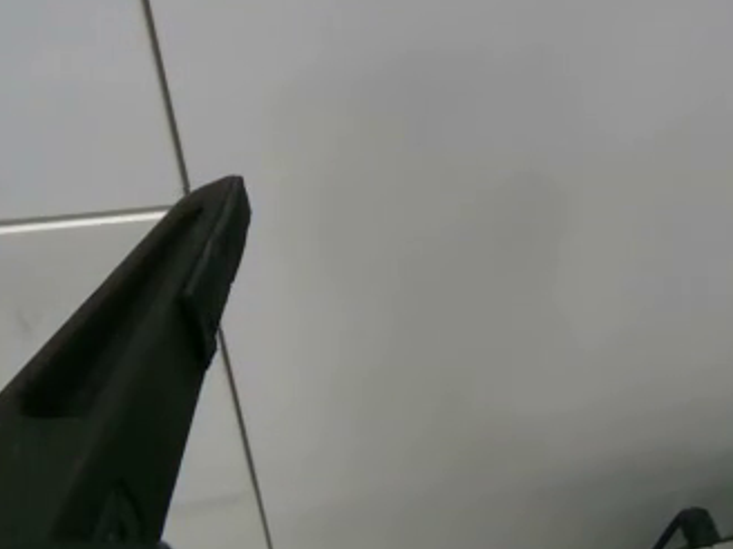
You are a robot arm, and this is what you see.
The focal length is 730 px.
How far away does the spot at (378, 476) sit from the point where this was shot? 47.1 centimetres
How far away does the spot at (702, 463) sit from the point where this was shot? 52.6 centimetres
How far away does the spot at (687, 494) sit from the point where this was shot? 55.3 centimetres
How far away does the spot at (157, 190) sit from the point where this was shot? 31.9 centimetres
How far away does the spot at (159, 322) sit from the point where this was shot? 9.9 centimetres
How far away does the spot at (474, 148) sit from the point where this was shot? 32.0 centimetres
